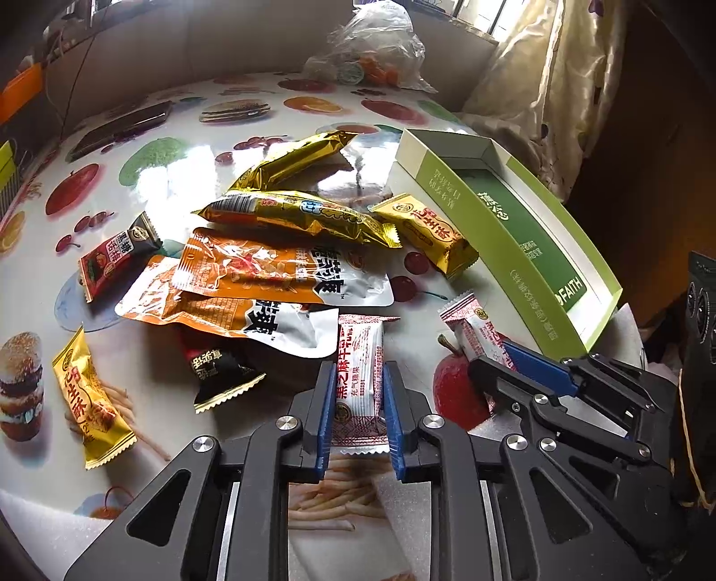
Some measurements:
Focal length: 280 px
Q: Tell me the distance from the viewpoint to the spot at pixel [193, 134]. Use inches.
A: 8.8 in
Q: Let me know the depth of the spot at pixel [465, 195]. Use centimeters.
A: 19.2 cm
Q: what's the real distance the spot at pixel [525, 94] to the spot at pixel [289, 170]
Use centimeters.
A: 76.4 cm
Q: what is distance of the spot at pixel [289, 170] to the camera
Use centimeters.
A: 19.4 cm
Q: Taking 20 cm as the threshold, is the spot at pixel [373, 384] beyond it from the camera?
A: no
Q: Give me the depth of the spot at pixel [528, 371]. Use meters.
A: 0.134 m
